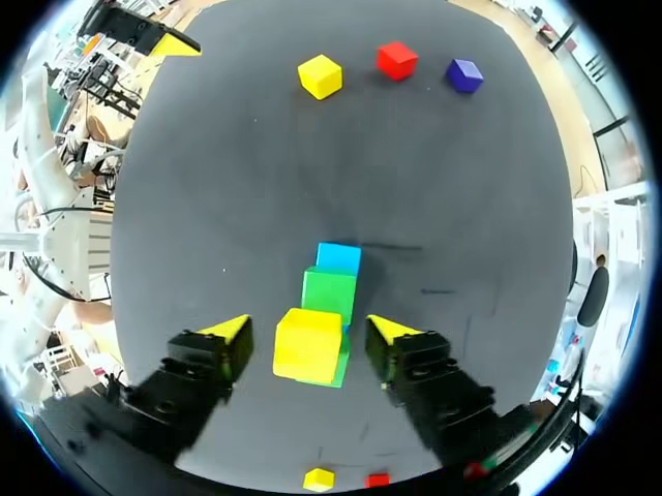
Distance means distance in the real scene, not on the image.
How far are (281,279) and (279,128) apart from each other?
0.460 feet

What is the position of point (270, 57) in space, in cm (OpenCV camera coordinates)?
(-5.6, -22.2, 19.1)

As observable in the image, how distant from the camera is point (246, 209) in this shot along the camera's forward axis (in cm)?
18.9

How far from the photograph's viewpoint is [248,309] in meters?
0.187

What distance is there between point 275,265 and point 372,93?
191 millimetres

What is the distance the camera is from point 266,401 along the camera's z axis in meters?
0.185

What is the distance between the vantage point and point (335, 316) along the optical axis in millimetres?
114

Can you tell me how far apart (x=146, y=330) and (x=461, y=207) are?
0.389 m

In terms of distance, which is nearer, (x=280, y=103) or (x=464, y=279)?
(x=464, y=279)

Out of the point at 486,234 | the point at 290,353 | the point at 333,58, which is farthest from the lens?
the point at 333,58

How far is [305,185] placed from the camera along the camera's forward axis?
18.3cm

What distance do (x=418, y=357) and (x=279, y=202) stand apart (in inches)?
6.22

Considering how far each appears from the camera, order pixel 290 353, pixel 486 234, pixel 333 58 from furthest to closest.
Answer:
pixel 333 58 > pixel 486 234 > pixel 290 353

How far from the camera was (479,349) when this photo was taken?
0.523ft

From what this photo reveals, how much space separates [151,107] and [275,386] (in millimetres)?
408

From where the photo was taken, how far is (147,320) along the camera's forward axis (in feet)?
0.672

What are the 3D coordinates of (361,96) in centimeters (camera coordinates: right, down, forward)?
(4.4, -14.2, 17.8)

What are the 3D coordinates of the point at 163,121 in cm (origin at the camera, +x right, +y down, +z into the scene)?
(-20.3, -15.9, 20.7)

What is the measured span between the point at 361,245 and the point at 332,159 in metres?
0.078

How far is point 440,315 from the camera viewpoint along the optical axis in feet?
0.549

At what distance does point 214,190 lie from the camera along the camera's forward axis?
19.3 cm

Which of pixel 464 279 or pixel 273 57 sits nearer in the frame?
pixel 464 279

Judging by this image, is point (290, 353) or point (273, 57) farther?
point (273, 57)
